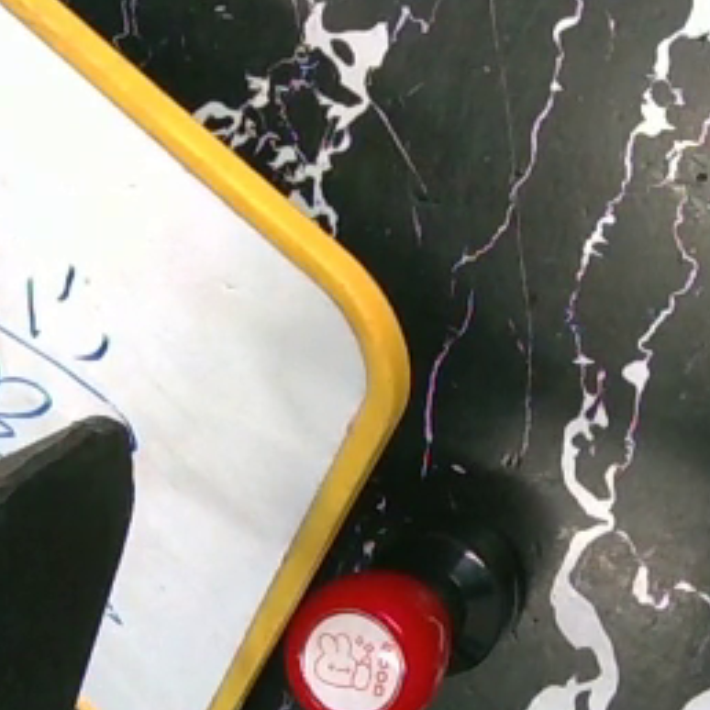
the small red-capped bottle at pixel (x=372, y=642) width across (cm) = 3.0
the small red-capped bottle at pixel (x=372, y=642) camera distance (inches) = 9.2
